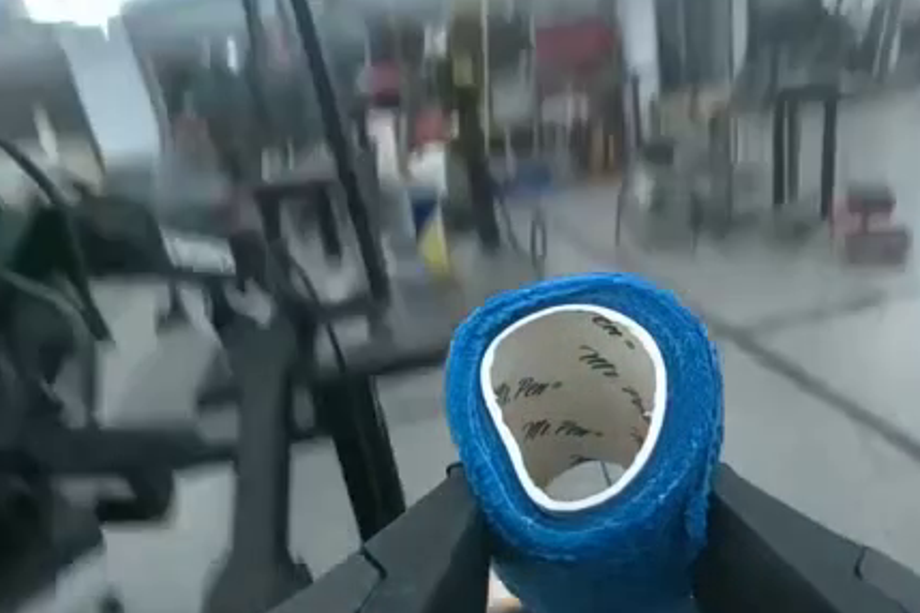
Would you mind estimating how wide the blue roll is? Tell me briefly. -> In reality, the blue roll is 1.4 inches wide.
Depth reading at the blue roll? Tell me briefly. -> The blue roll has a depth from the camera of 4.3 inches.
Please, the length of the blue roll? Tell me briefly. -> Lengthwise, the blue roll comes in at around 2.0 inches.
